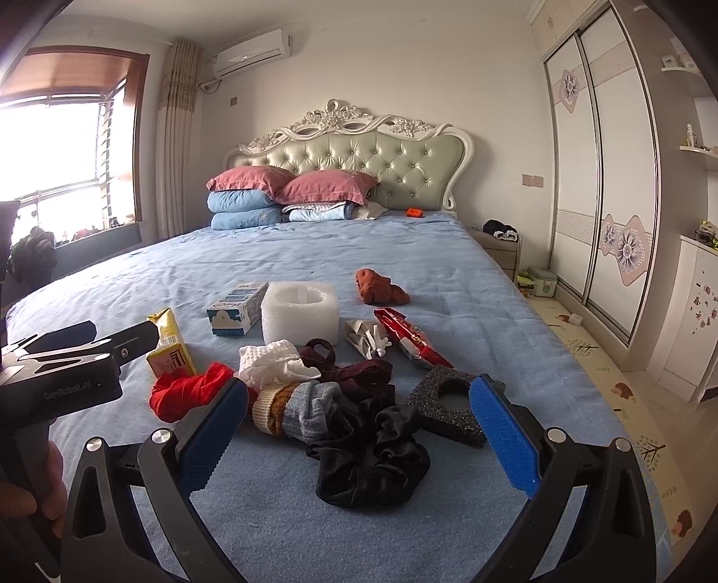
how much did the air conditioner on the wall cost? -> Can't tell the air conditioner's price from a photo.
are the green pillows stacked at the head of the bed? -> No green pillows there, they're pink and blue.
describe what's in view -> A bedroom with a large blue-covered bed holding scrunchies, foam pieces, wrappers and a small box, with black gripper jaws with blue pads in the foreground.
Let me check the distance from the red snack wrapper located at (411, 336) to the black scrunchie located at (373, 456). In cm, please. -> 13.7
